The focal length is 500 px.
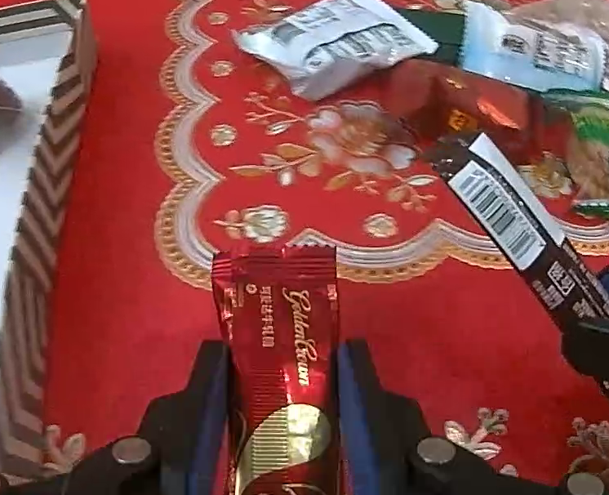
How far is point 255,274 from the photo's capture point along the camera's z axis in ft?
0.439

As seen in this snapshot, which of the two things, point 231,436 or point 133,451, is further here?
point 231,436

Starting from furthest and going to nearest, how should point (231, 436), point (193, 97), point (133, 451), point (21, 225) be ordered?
point (193, 97), point (21, 225), point (231, 436), point (133, 451)

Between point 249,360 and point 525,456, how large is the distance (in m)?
0.103

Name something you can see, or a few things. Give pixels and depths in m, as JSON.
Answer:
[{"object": "white packet", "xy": [338, 43], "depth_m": 0.213}, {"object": "blue-white packet", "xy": [532, 51], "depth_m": 0.214}, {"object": "red foil pack", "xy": [468, 101], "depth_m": 0.195}, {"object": "green biscuit pack", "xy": [607, 153], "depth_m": 0.192}, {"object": "red foil chocolate bar", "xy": [283, 399], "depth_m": 0.115}, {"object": "zigzag-patterned box", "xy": [43, 185], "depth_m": 0.157}]

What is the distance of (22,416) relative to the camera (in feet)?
0.410

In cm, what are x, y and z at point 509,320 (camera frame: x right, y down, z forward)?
(7.6, 2.8, 17.4)

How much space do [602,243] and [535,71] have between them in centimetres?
8.8

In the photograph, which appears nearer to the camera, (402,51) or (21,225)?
(21,225)

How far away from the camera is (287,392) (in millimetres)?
116

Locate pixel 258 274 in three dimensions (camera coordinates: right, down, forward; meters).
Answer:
(-0.012, 0.007, 0.134)

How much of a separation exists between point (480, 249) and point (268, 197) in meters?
0.086

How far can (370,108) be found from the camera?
0.223 m

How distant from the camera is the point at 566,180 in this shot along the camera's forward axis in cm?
21.3

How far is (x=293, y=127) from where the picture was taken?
21.3 centimetres

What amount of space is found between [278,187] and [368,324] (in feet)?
0.214

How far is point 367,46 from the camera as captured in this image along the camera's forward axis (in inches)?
8.40

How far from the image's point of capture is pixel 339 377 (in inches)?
4.53
